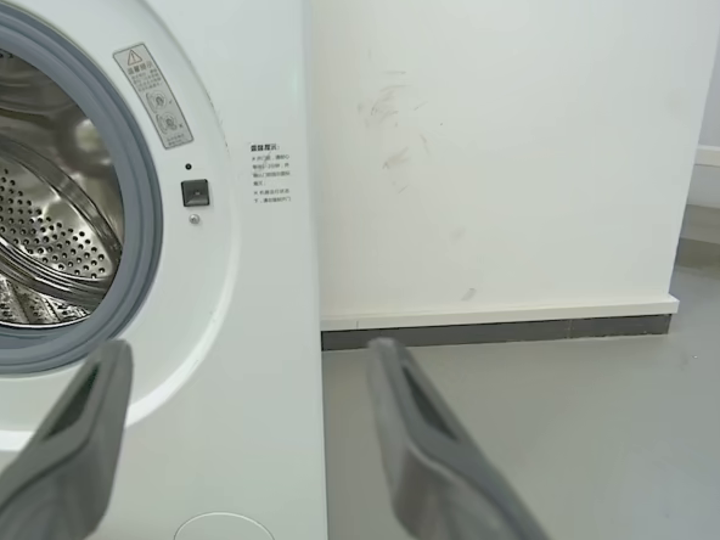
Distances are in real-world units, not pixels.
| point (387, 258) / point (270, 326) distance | 25.4 inches |
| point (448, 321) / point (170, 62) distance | 33.4 inches |
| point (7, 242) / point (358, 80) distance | 24.3 inches |
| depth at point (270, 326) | 20.4 inches |
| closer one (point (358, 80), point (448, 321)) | point (358, 80) |
